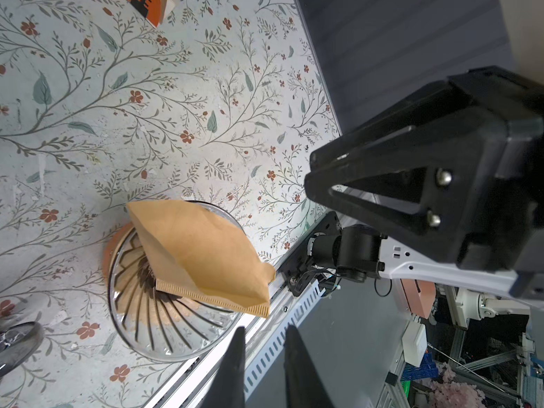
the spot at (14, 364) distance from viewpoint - 162 millimeters
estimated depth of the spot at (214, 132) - 370 millimeters
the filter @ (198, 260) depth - 151 millimeters
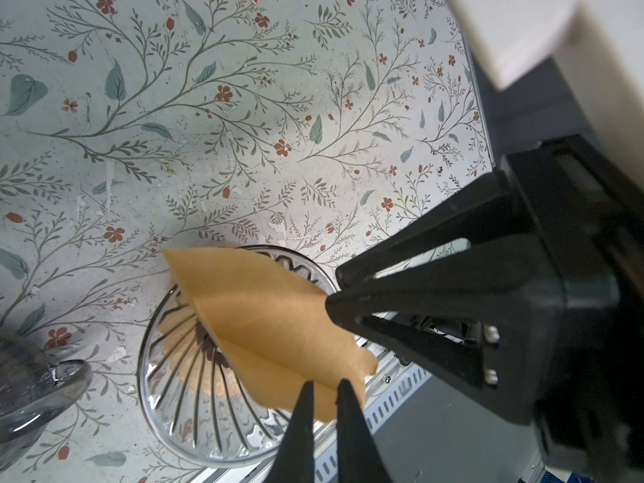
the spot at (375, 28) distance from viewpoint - 364 millimeters
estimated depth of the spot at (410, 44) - 393 millimeters
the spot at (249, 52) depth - 290 millimeters
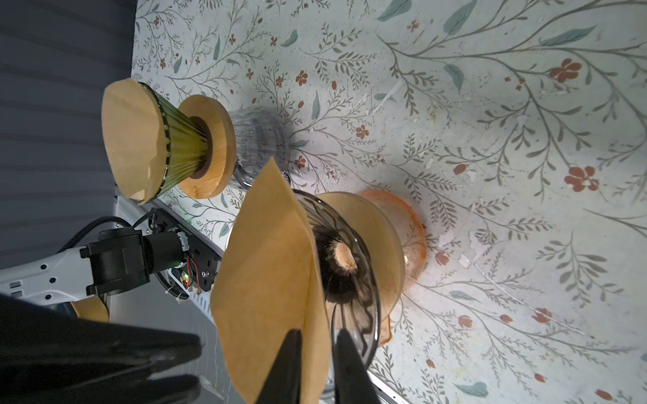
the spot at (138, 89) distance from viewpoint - 193 millimeters
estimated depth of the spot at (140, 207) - 562 millimeters
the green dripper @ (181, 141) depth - 210 millimeters
